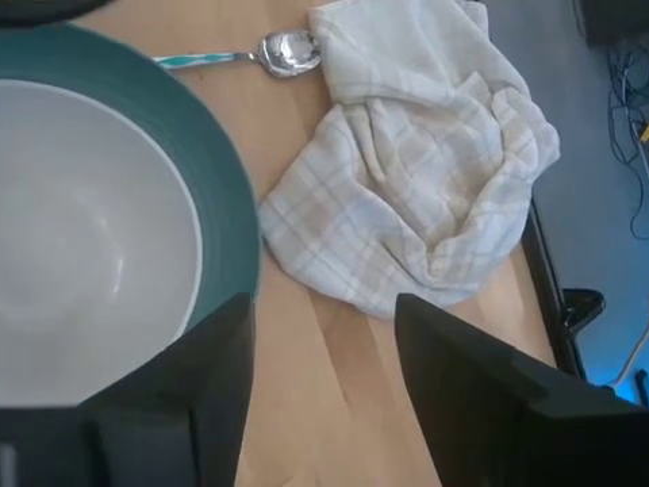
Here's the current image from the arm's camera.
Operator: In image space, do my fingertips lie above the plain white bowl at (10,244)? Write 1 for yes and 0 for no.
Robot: 0.
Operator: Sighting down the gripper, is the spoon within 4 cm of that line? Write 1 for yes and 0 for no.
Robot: 0
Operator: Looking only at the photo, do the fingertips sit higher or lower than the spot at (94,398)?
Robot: In the photo, the fingertips appear higher than the spot at (94,398).
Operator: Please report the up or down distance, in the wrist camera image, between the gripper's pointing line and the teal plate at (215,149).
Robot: Around 1.1 cm up, I think.
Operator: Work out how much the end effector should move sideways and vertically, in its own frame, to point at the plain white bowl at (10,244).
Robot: You'd move 15.9 cm left and 2.6 cm down.
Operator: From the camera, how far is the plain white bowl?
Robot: I'd estimate 23.0 cm.
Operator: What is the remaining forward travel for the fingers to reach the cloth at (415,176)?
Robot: Something like 27.3 cm.
